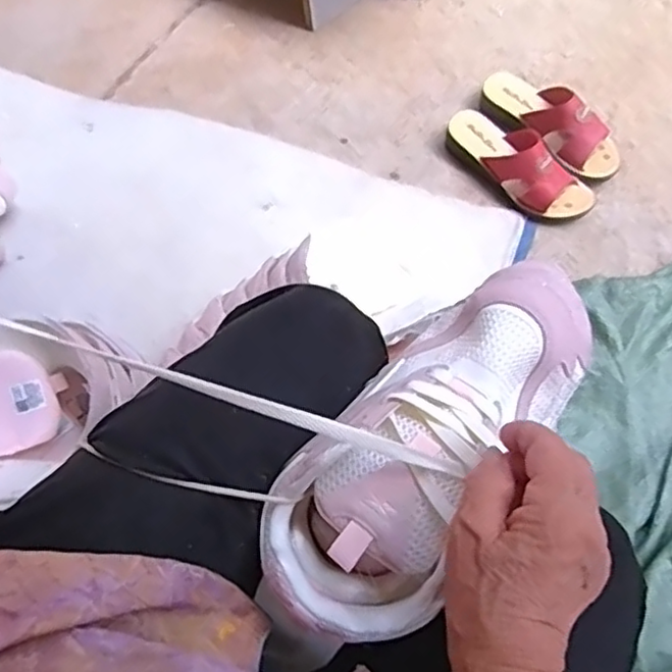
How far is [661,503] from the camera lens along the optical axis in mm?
781

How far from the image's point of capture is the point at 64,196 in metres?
0.926

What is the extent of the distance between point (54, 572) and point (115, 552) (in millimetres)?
32

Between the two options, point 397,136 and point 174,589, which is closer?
point 174,589

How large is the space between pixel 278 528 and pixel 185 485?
0.059m

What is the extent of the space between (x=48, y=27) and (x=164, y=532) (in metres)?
1.003

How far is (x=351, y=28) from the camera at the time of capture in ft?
3.601

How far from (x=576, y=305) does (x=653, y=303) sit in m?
0.521

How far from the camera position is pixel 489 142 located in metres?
0.976

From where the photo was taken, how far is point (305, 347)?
1.318 feet

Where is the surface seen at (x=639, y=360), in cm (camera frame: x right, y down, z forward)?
(39.4, 3.2, 86.8)

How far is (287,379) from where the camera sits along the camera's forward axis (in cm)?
39.4

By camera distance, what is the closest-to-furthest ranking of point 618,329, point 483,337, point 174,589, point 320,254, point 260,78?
1. point 174,589
2. point 483,337
3. point 320,254
4. point 618,329
5. point 260,78

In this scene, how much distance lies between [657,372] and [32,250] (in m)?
0.850

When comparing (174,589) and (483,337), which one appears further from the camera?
(483,337)

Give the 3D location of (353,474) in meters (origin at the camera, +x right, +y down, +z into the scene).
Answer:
(0.010, 0.078, 0.367)

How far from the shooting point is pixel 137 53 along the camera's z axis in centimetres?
106.8

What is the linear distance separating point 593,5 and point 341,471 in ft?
3.655

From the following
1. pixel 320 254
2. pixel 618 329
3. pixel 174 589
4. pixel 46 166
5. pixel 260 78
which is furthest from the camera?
pixel 260 78

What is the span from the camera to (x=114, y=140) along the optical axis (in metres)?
0.979

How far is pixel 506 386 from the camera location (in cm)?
40.0

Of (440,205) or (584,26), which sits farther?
(584,26)

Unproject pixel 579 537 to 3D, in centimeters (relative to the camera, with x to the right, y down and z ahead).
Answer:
(10.3, 8.6, 28.2)
